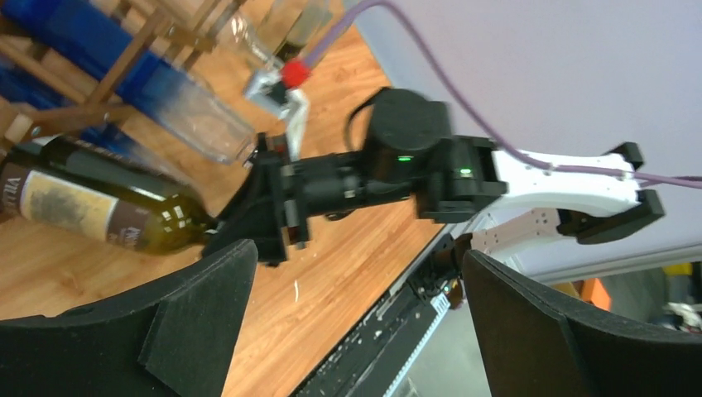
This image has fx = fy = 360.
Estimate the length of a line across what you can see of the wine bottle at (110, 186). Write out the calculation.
True span ~ 7.1 cm
Opposite edges: (96, 238), (120, 156)
Span in pixels = sqrt((120 - 96)**2 + (238 - 156)**2) = 85 px
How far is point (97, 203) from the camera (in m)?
0.277
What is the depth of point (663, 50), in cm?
64.2
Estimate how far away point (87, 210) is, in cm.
27.6
